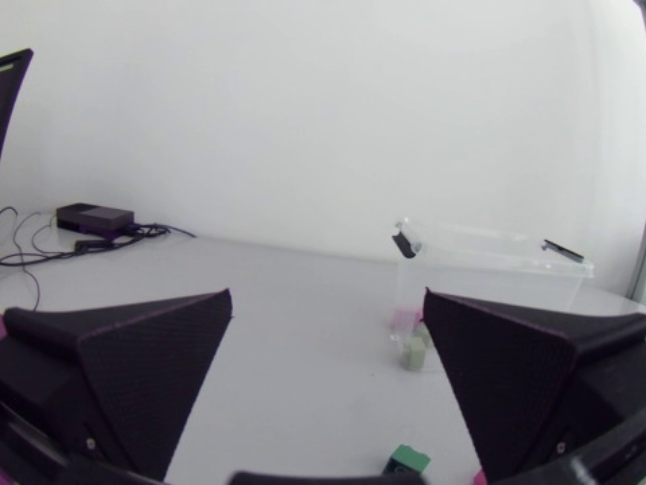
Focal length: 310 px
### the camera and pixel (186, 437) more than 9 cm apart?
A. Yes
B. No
A

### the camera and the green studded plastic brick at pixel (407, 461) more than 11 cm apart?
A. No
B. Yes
B

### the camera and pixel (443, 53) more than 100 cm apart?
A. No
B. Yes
A

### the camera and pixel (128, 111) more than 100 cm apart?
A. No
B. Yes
A

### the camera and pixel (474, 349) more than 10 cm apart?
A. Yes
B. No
B

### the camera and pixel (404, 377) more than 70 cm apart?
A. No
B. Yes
A

